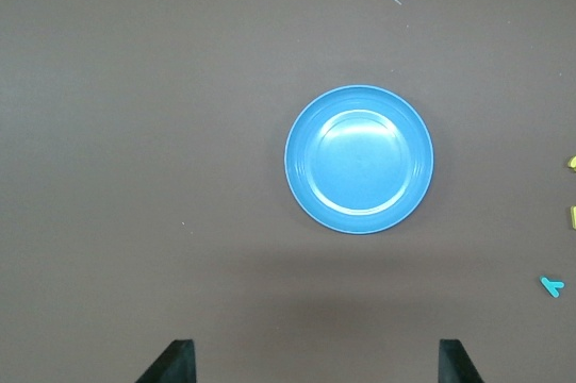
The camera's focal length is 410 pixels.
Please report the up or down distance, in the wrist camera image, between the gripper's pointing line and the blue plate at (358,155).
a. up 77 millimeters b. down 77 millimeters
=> a
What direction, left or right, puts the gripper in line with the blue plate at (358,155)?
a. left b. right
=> b
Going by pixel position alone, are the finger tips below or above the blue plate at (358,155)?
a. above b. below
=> b
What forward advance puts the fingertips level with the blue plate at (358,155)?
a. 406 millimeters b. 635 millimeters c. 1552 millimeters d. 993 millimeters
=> a
